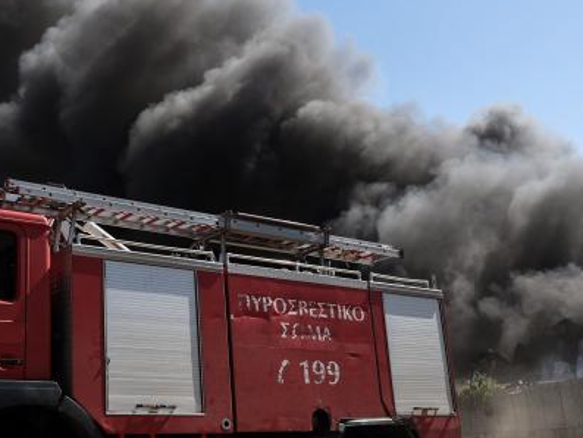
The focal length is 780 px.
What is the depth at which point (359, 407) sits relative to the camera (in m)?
8.37

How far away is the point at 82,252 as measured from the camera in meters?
6.63

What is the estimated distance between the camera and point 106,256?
6.77 metres

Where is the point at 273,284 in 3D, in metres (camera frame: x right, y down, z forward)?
(-0.19, 0.67, 8.02)

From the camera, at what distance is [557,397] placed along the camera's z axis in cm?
2974

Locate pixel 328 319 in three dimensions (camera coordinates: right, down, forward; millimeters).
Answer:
(382, 1078, 8397)

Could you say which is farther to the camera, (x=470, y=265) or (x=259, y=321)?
(x=470, y=265)

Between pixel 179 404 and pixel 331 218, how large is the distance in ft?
106

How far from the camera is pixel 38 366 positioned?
6.18 metres

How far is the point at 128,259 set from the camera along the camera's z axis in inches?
274

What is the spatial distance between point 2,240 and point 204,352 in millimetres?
2137

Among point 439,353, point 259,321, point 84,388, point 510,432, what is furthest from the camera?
point 510,432

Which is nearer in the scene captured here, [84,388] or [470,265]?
[84,388]

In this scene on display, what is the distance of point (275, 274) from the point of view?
26.5ft

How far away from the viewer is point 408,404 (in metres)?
8.89

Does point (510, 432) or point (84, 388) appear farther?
point (510, 432)

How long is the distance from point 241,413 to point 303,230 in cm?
227

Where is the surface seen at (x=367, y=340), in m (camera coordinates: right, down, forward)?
(0.83, 1.34, 8.72)

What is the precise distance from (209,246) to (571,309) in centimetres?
3189

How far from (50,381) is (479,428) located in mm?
28741

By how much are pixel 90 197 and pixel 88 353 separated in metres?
1.46

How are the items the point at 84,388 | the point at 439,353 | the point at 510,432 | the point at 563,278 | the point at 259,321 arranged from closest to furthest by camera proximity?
the point at 84,388 < the point at 259,321 < the point at 439,353 < the point at 510,432 < the point at 563,278

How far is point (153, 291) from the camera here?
707cm
